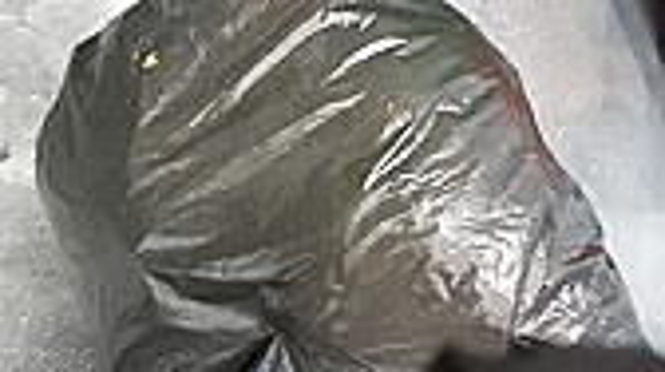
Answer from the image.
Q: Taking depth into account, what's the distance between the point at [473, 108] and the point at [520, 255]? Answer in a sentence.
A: The distance from the point at [473, 108] to the point at [520, 255] is 5.6 cm.
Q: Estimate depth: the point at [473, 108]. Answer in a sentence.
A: The camera is separated from the point at [473, 108] by 13.7 cm.
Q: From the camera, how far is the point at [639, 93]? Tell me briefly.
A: The scene depth at the point at [639, 93] is 92.6 cm.
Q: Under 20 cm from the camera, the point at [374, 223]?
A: Yes
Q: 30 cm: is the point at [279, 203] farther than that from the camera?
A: No
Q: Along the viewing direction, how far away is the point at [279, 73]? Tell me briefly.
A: The point at [279, 73] sits 13.4 cm from the camera.
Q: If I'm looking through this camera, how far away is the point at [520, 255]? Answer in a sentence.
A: The camera's distance to the point at [520, 255] comes out to 12.8 cm.
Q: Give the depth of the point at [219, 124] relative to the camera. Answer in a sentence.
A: The range from the camera to the point at [219, 124] is 13.3 cm.
